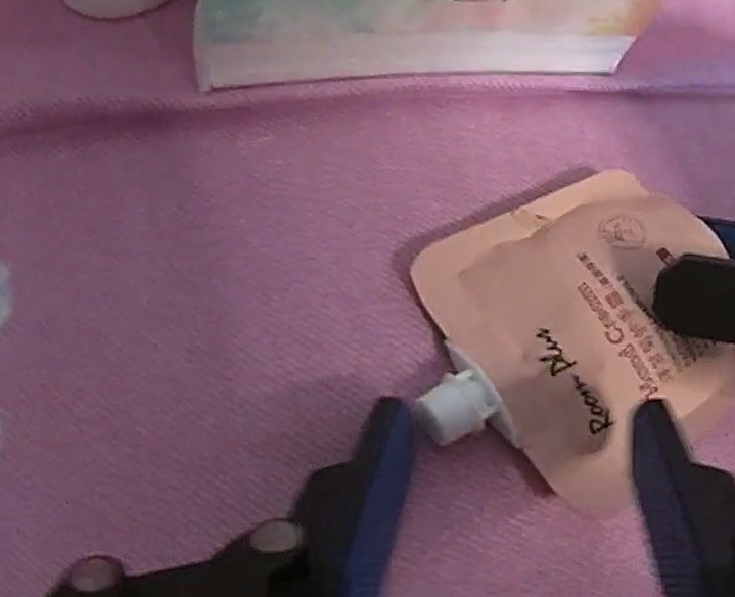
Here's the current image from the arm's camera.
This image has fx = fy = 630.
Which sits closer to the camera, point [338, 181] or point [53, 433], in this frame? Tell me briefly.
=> Point [53, 433] is nearer the lens.
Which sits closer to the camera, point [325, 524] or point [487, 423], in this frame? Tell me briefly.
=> Point [325, 524] is nearer the lens.
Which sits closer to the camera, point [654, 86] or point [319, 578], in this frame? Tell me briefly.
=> Point [319, 578] is nearer the lens.
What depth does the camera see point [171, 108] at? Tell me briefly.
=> Roughly 0.146 m from the viewpoint.
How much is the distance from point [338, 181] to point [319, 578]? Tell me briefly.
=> Looks like 0.097 m.
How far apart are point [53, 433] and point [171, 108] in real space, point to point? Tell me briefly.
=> ~0.080 m
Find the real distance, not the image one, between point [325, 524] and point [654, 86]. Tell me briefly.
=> Looks like 0.174 m.
